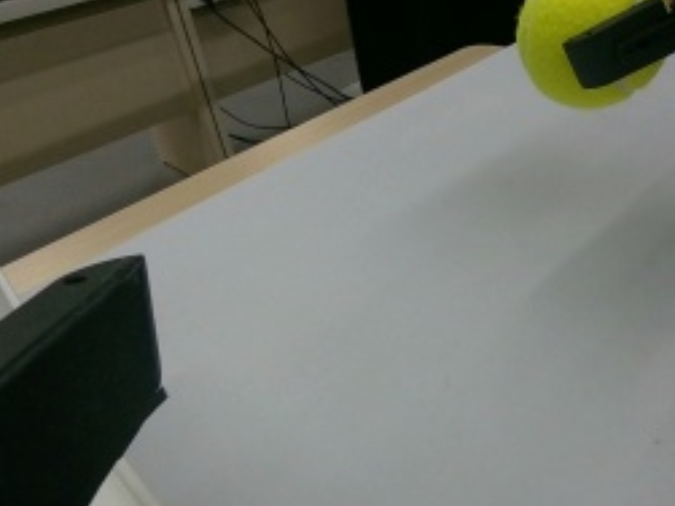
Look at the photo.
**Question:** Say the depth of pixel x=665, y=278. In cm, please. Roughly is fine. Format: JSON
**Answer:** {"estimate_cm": 30}

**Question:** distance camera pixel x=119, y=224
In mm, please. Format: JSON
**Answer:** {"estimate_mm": 513}

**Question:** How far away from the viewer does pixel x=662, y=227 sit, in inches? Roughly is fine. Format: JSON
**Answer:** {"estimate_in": 13}

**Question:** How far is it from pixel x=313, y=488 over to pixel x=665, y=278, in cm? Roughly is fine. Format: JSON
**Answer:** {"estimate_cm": 21}

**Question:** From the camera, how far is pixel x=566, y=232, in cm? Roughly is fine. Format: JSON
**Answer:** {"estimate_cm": 35}

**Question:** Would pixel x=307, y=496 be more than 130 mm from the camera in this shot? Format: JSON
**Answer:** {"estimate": true}

